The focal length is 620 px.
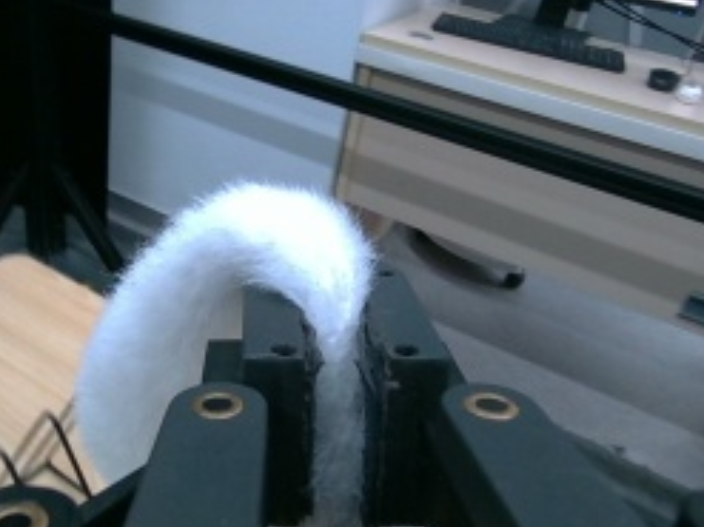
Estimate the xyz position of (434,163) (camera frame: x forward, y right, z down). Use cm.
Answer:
(144.9, 18.2, -22.7)

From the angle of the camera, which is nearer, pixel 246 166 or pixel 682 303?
pixel 682 303

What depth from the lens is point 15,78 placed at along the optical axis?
1.405 m

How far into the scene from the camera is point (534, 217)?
1417 mm

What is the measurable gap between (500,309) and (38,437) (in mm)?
1550

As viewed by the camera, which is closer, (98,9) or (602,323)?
(98,9)

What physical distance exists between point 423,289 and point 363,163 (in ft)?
1.729

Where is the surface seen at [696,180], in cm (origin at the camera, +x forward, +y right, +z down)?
(122.5, 62.3, -15.1)

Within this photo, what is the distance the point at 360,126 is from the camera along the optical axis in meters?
1.478

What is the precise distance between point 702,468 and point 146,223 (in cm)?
158.5

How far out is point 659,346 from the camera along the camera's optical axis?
1887 mm

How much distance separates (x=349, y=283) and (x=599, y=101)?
125.8cm

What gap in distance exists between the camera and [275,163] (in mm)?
1589

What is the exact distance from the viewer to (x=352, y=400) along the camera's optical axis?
0.092 m

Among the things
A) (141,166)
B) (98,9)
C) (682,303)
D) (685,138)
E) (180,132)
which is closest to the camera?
(685,138)

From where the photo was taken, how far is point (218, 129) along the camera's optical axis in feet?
5.288

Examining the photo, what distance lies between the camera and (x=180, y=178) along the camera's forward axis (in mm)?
1739

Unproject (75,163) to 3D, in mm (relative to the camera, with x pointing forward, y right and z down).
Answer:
(1643, -771, -280)

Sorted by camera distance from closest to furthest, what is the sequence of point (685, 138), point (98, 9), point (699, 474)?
1. point (685, 138)
2. point (98, 9)
3. point (699, 474)

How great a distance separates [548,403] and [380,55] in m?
0.918

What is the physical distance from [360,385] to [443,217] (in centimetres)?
143.3

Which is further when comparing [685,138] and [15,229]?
[15,229]

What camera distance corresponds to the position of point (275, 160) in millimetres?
1586
